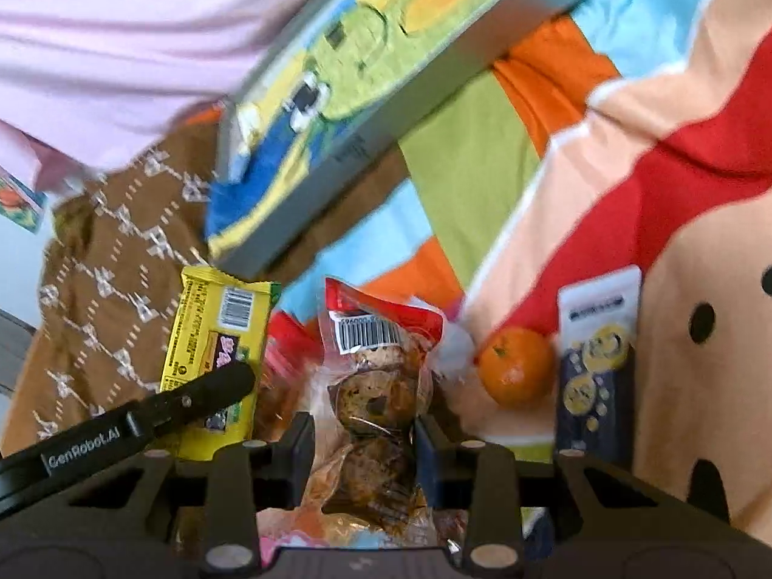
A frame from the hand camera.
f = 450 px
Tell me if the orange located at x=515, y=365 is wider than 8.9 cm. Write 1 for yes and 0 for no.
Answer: 0
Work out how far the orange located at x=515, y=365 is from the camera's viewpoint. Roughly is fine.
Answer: It's 19 cm away.
